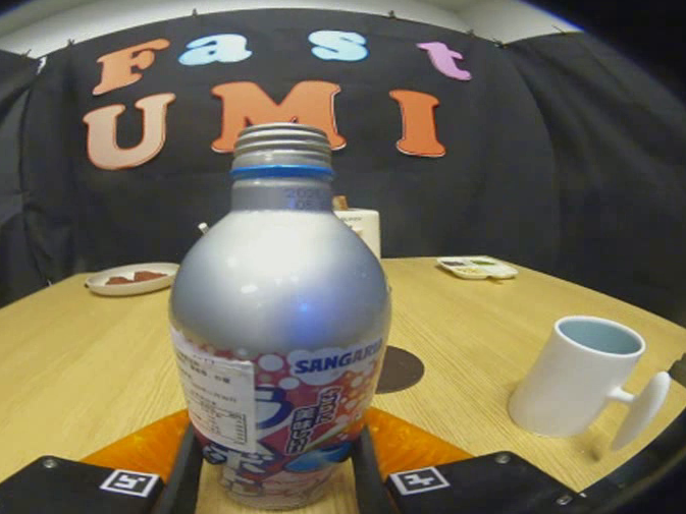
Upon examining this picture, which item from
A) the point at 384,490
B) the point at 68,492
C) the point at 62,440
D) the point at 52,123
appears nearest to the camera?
the point at 68,492

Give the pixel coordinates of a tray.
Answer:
[477, 267]

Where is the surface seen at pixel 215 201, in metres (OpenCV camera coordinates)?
(-0.302, -0.163, 0.762)

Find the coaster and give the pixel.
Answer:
(407,369)

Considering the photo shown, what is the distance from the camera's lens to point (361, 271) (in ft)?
0.285

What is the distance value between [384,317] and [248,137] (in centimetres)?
6.9

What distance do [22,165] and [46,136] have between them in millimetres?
132

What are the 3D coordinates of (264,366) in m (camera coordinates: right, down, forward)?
(-0.018, 0.030, 0.073)

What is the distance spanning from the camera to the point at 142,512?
1.72 inches

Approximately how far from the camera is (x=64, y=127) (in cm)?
66.5

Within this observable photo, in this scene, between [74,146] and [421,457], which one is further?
[74,146]

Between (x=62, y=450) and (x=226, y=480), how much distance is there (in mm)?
129

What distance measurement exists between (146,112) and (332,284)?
0.903m

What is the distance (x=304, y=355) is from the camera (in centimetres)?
7.4

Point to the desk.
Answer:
(34,372)

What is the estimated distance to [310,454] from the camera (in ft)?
0.290

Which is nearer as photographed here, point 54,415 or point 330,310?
point 330,310

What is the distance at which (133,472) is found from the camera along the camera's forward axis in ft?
0.190

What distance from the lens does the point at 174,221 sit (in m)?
0.764

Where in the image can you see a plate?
[129,279]

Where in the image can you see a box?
(361, 226)

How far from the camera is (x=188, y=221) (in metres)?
0.767
